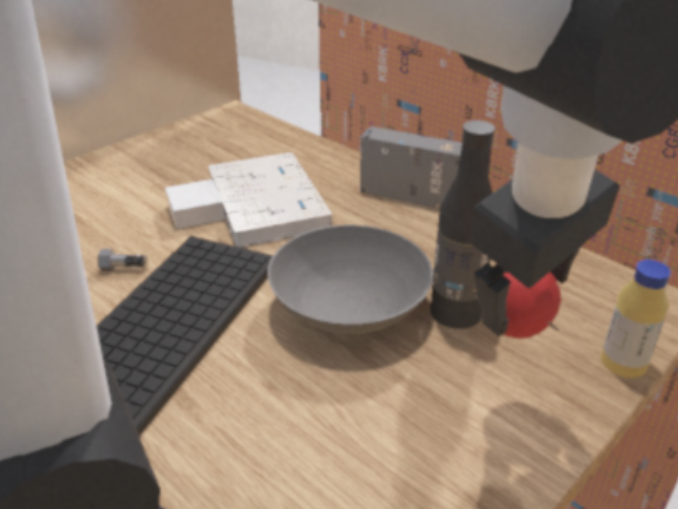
(1) Which is farther from the spot the photo was taken from, the box at column 407, row 166 or the bottle at column 636, row 320?
Solution: The box
(2) Determine the distance from the bowl at column 350, row 277 to the book at column 268, row 200. I need it in mm.
Solution: 189 mm
(3) Depth to the bowl at column 350, row 277, please. I need it in mm.
Solution: 827 mm
(4) How far from the camera would you say the surface at column 97, row 205 is in mm?
Solution: 978 mm
(5) Quick one: depth of the book at column 268, row 200 in mm?
Solution: 939 mm
(6) If you measured straight from the bottle at column 636, row 320 to the box at column 407, row 166 with a ruler, what would you get in mm?
Solution: 398 mm
